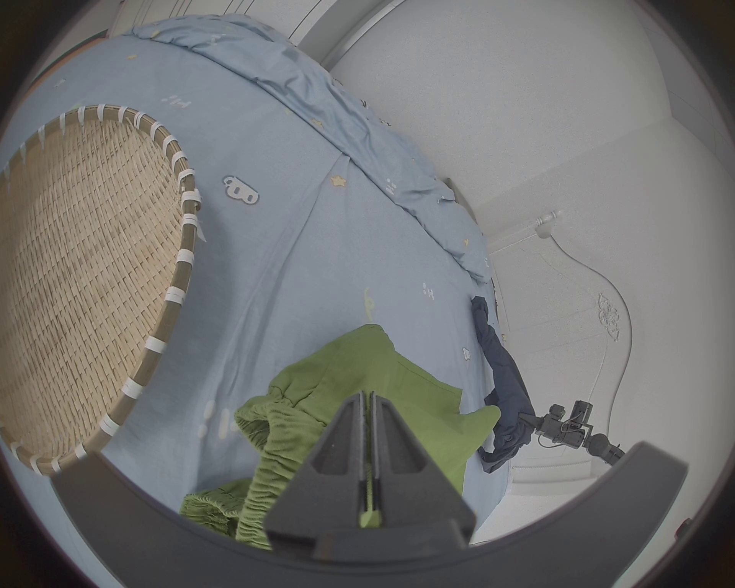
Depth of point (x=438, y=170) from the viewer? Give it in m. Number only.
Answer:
1.297
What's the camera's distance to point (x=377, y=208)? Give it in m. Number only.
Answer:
0.411
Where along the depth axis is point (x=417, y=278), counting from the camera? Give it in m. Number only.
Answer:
0.429
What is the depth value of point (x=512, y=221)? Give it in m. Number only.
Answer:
1.173
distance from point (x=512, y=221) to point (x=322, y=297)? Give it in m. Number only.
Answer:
1.524
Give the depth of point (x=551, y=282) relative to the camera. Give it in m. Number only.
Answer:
0.807
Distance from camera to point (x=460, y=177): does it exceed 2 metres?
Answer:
Nope.
